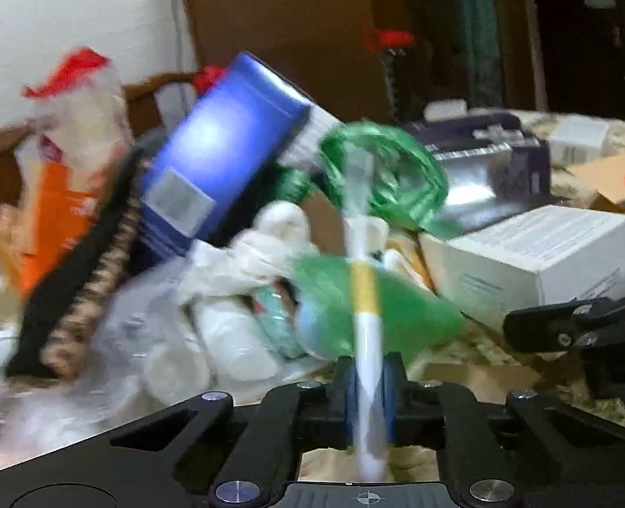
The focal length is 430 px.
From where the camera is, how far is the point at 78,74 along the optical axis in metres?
0.402

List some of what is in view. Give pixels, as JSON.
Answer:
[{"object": "toothbrush", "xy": [364, 298]}]

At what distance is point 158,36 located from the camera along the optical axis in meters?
1.283

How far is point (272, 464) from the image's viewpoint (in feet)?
0.224

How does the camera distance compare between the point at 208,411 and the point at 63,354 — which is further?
the point at 63,354

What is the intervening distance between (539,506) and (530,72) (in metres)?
1.622

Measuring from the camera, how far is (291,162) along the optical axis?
32.7cm

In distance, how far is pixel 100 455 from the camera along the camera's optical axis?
0.067 meters

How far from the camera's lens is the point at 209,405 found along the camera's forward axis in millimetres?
90

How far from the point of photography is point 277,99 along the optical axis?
0.874ft

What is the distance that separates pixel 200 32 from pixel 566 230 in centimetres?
147.2

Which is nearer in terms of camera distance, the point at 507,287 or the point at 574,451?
the point at 574,451

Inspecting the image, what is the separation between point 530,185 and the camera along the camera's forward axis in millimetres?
298

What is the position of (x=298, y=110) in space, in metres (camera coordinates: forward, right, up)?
(0.268, -0.010, 0.092)

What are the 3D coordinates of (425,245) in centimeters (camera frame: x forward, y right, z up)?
(23.9, 6.3, 0.5)

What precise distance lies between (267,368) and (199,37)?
143.7 centimetres

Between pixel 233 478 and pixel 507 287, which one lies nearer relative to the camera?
pixel 233 478

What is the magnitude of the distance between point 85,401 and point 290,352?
0.354 feet
